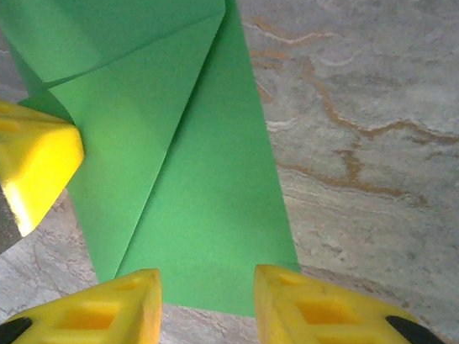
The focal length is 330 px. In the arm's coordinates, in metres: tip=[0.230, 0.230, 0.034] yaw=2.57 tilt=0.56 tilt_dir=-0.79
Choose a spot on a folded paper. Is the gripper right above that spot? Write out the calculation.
Folded paper: pixel (187, 174)
Where the gripper would land: (239, 247)
Offset right in the picture ≈ -0.019 m
Offset up in the picture ≈ 0.022 m
Picture right, in the arm's axes = (cos(yaw), sin(yaw)) = (cos(2.57), sin(2.57)) = (-0.841, 0.541)
Picture up, in the arm's axes = (-sin(yaw), cos(yaw)) = (-0.541, -0.841)
Move = offset right * picture right + offset up * picture up = -0.019 * (-0.841, 0.541) + 0.022 * (-0.541, -0.841) = (0.004, -0.029) m
Goal = tip + move = (0.230, 0.230) + (0.004, -0.029) = (0.234, 0.201) m
Length of the move = sqrt(0.004^2 + (-0.029)^2) = 0.029 m
Lined up (within 0.02 m)? 0.029 >= 0.02, so no
